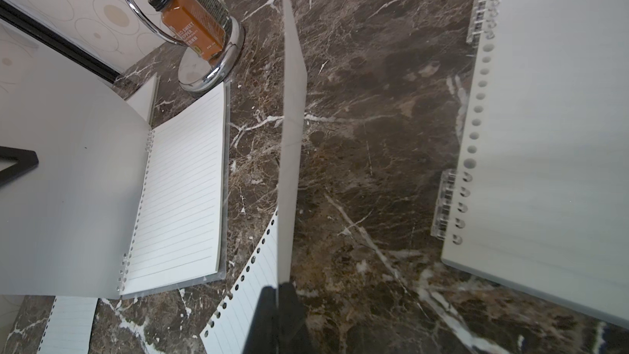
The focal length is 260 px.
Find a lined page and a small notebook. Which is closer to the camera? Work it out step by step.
Lined page: pixel (175, 245), depth ≈ 32.2 cm
Small notebook: pixel (543, 194), depth ≈ 14.9 cm
Depths: 14.9 < 32.2
Closer: small notebook
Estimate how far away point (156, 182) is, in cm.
40.5
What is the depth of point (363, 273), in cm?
18.9
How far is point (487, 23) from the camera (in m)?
0.198
